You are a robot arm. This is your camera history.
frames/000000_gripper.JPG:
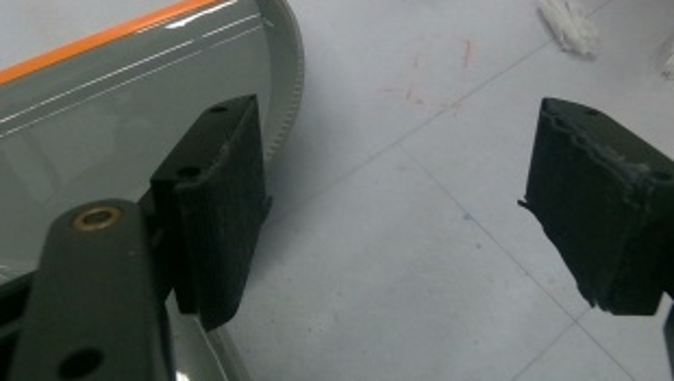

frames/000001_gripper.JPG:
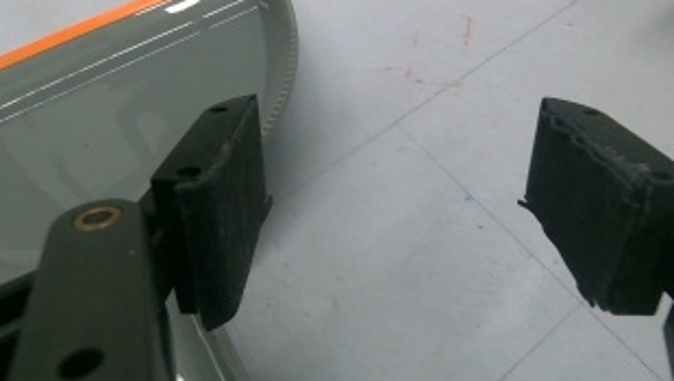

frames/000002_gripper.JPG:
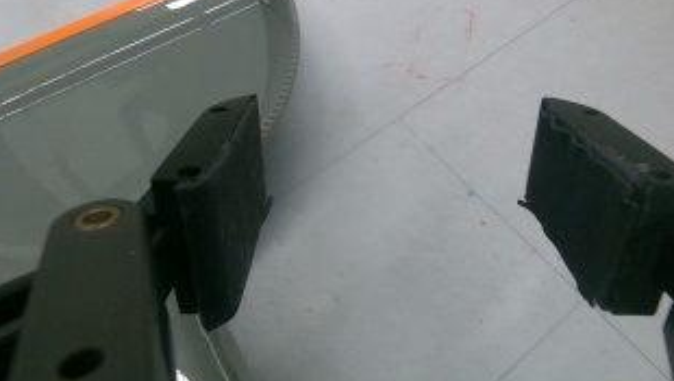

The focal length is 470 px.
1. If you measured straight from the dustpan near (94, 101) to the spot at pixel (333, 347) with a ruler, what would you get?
~147 mm
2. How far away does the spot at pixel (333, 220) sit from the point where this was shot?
~169 mm
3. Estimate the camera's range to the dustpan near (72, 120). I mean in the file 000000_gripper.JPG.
~212 mm
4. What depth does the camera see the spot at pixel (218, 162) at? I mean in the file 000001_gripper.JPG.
~85 mm
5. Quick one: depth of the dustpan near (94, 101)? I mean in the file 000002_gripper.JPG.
~207 mm
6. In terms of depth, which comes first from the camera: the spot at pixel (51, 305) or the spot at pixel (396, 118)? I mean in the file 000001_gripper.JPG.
The spot at pixel (51, 305)
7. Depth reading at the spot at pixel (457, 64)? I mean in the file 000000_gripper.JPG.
~212 mm
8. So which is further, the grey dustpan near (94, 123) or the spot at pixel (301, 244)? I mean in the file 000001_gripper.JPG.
The grey dustpan near (94, 123)
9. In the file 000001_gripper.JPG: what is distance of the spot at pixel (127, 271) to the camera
~69 mm
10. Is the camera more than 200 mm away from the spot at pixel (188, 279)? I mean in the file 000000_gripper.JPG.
No
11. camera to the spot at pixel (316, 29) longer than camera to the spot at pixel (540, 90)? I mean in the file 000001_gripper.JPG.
Yes
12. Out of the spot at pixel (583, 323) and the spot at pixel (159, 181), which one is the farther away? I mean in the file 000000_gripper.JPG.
The spot at pixel (583, 323)
